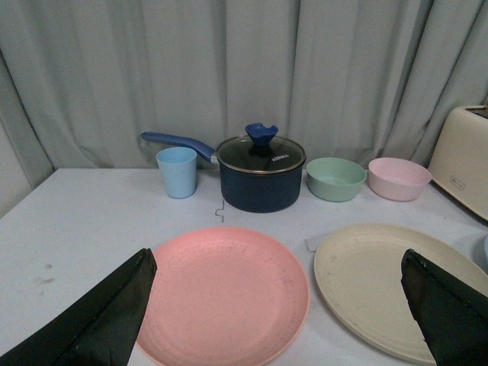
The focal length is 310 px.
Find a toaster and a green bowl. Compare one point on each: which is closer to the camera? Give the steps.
Toaster: at (458, 167), depth ≈ 58.2 cm
Green bowl: at (336, 175), depth ≈ 66.3 cm
Depths: 58.2 < 66.3
Closer: toaster
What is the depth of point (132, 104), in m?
0.598
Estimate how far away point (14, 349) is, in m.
0.061
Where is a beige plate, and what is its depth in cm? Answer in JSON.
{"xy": [358, 259], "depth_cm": 44.7}
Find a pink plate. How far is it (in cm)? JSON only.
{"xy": [229, 303], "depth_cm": 39.4}
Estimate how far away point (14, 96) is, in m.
0.581
